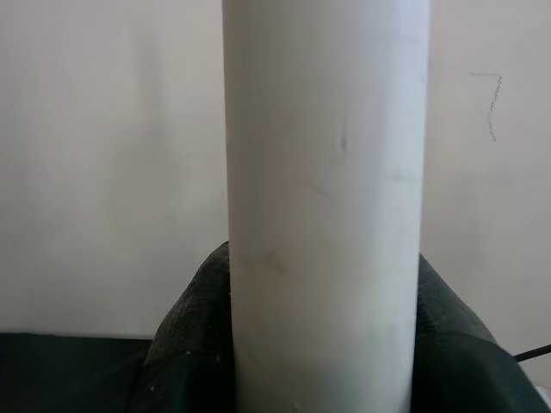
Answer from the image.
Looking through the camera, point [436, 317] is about 2.5 inches away.
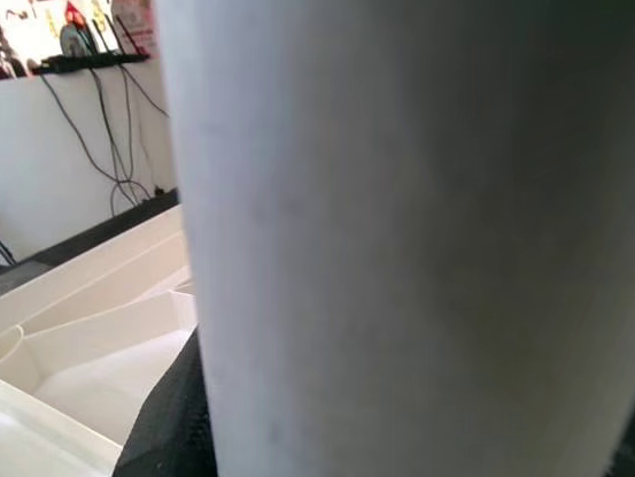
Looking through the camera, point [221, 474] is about 2.5 inches away.
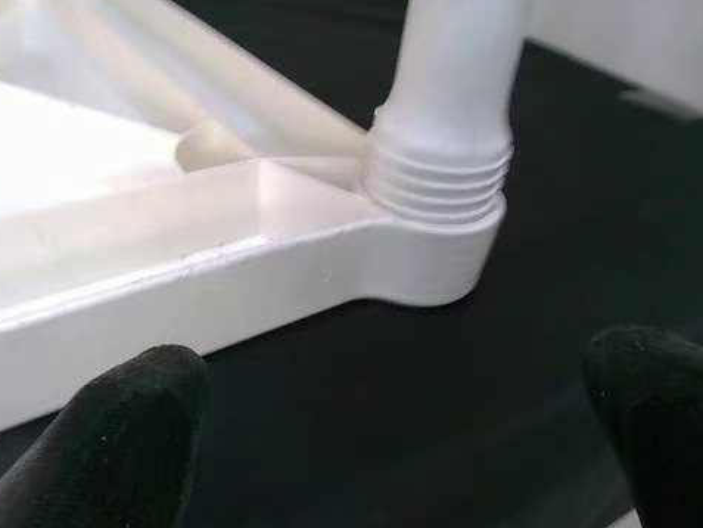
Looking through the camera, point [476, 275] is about 9.2 inches away.
